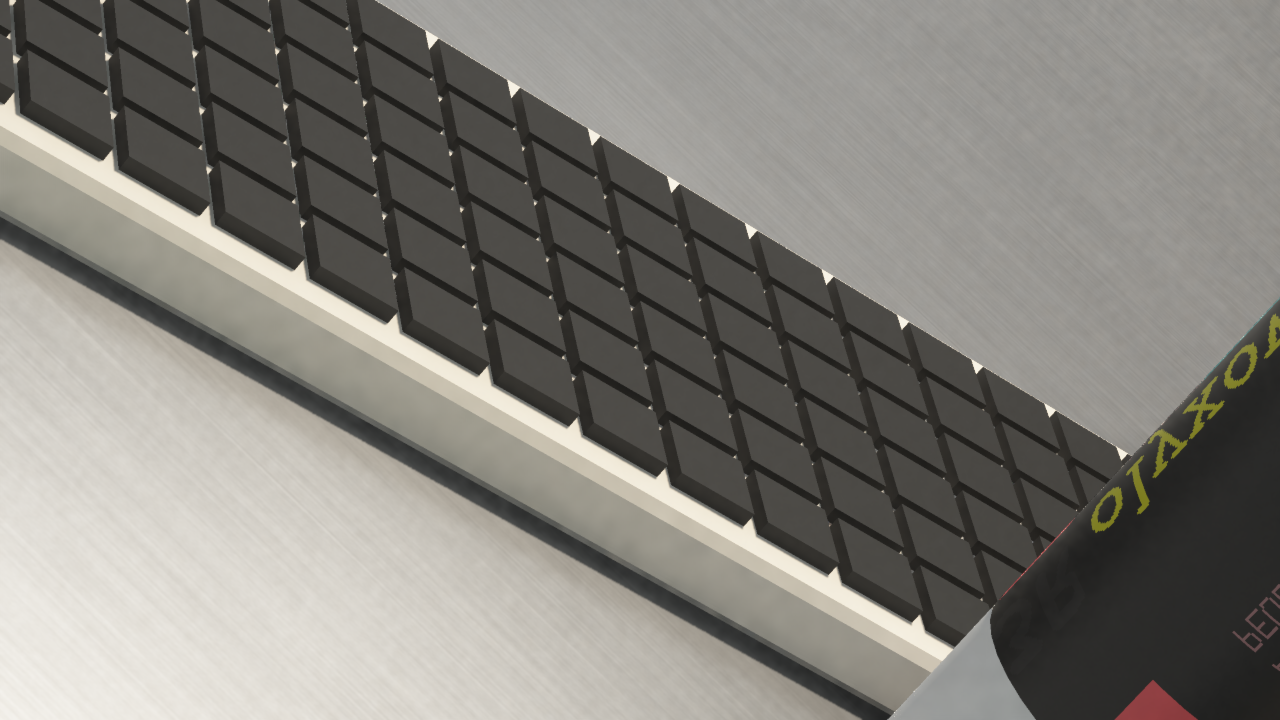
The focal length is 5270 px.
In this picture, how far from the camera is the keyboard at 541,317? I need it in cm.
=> 90.5
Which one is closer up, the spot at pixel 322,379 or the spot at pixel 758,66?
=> spot at pixel 322,379
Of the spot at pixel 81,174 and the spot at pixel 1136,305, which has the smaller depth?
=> spot at pixel 81,174
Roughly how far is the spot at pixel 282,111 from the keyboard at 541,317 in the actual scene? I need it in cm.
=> 5.7
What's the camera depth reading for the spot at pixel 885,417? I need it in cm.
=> 97.3
